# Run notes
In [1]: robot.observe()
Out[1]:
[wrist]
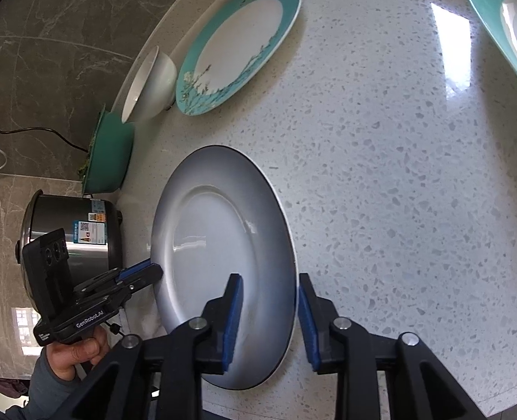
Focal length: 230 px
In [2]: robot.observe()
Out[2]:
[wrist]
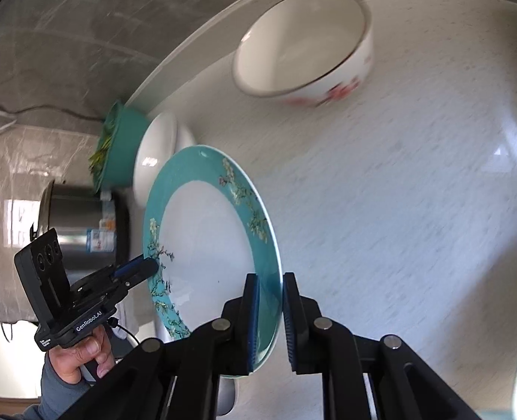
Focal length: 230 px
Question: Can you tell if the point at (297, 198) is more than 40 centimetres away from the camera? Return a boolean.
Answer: False

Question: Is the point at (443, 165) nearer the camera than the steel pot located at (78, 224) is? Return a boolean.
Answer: True

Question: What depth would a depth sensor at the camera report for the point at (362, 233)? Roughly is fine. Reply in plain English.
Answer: Roughly 15 centimetres.

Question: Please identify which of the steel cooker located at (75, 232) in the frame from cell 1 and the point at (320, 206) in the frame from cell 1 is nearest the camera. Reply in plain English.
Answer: That's the point at (320, 206) in the frame from cell 1.

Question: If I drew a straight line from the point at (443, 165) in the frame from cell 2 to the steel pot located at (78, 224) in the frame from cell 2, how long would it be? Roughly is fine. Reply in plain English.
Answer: roughly 52 centimetres

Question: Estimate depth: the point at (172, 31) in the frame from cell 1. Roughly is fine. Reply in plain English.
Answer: It's roughly 30 centimetres from the lens.

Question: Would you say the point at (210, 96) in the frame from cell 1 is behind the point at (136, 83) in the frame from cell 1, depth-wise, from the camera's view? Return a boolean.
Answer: False

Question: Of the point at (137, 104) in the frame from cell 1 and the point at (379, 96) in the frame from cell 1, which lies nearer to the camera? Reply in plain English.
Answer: The point at (379, 96) in the frame from cell 1 is closest.

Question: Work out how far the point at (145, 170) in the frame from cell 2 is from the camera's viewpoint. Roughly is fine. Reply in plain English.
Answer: The depth is 29 centimetres.

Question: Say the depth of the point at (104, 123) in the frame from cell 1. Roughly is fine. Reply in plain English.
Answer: Somewhere near 33 centimetres.

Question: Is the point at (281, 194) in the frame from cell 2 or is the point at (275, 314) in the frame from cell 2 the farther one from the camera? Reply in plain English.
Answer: Looks like the point at (281, 194) in the frame from cell 2.

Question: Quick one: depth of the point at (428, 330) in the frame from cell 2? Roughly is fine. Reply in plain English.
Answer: Estimated at 11 centimetres.

